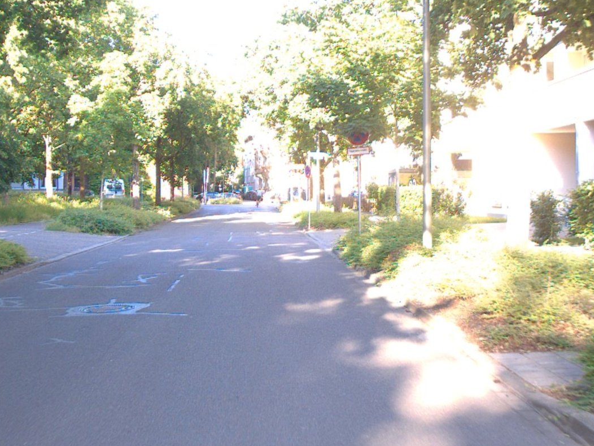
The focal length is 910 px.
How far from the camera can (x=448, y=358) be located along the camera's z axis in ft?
29.2

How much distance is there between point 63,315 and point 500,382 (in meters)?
6.43

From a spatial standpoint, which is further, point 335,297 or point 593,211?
point 593,211

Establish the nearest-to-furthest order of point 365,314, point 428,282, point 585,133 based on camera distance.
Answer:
1. point 365,314
2. point 428,282
3. point 585,133

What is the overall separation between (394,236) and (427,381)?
425 inches

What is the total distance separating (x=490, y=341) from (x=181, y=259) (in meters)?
12.8

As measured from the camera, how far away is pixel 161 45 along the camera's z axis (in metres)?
50.2

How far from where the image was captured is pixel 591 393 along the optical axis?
6.84m

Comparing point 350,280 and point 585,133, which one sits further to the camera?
point 585,133

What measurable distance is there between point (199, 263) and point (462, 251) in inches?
308

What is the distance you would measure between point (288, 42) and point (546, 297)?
1162 inches

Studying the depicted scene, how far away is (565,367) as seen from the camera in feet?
26.5

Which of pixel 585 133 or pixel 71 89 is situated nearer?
pixel 585 133

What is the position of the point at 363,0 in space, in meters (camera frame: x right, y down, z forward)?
(2.82, -8.97, 38.48)

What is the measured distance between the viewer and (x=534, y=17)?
14.0m

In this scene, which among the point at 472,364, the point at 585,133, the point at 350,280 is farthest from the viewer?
the point at 585,133

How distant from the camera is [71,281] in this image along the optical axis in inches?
665

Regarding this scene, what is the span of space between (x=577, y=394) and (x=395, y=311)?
17.0 ft

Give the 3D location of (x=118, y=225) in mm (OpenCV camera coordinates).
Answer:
(-6919, 79, 35181)

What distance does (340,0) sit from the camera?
38.1 meters

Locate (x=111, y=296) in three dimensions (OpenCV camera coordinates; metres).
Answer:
(-2.86, 1.08, 14.05)

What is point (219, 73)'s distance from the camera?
59.2 metres

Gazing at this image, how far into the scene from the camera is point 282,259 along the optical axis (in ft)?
69.6
